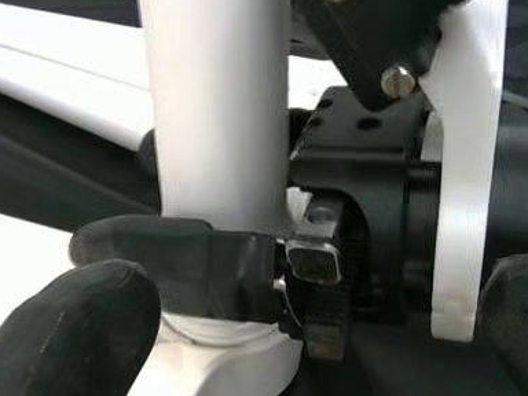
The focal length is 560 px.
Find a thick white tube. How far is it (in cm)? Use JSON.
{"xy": [215, 7], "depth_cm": 12.0}
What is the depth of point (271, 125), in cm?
13.3
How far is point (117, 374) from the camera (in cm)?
8.0
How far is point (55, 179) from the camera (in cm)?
29.9
